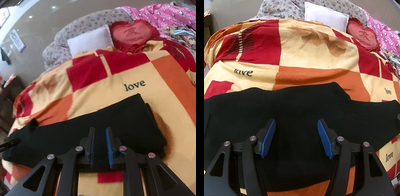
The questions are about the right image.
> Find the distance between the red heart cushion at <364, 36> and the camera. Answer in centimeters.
57.1 cm
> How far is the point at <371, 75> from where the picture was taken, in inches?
10.5 in
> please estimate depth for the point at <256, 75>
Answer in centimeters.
17.1 cm
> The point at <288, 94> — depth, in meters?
0.144 m
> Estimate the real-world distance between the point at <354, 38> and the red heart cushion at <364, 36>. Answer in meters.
0.413 m
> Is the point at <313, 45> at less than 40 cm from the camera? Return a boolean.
true
